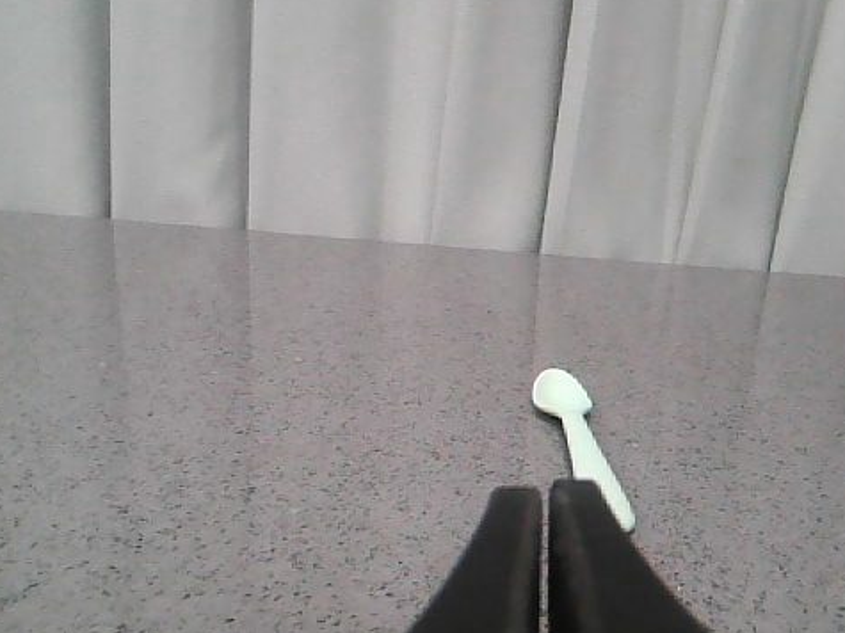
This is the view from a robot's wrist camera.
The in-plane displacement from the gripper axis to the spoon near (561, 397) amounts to 1.8 cm right and 14.5 cm down.
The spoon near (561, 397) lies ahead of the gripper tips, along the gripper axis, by 33.0 cm.
